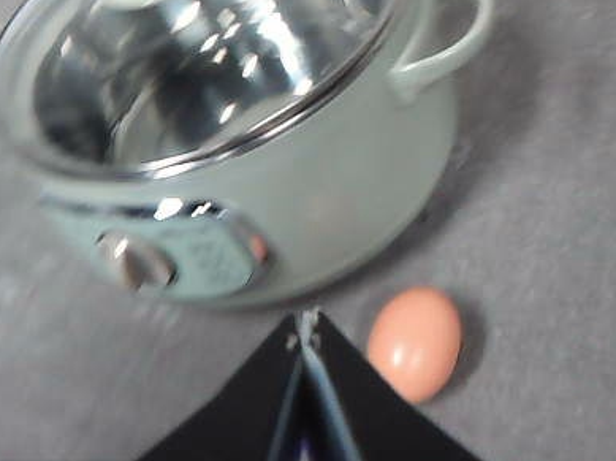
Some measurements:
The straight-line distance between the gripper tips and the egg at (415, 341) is 0.210 m.
